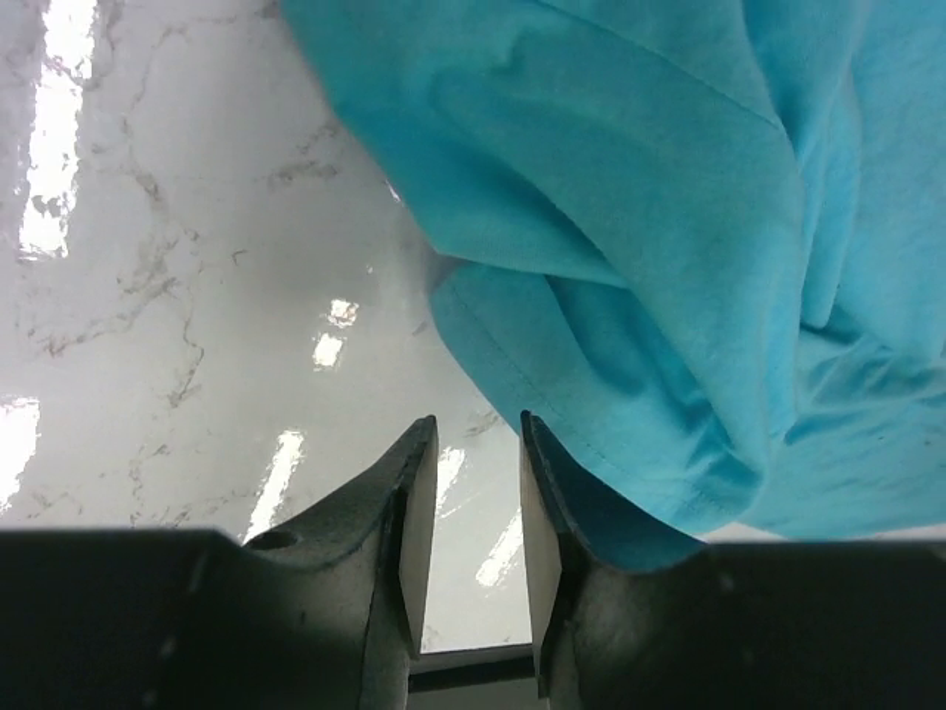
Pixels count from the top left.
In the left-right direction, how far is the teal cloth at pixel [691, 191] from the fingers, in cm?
right 4.8 centimeters

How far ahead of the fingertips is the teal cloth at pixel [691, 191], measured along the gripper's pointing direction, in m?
~0.029 meters

